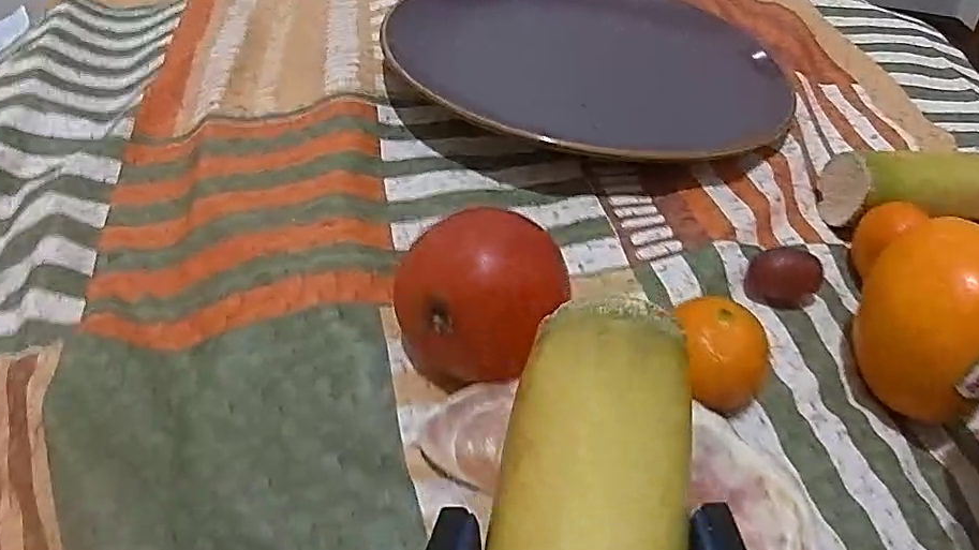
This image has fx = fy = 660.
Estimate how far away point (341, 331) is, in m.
0.18
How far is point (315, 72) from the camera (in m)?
0.27
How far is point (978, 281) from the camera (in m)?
0.17
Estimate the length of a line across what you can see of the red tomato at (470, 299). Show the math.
True span ≈ 5.2 cm
Edge pixels: (423, 375), (524, 216)
Span in the image = √((524 - 423)² + (375 - 216)²) = 188 px
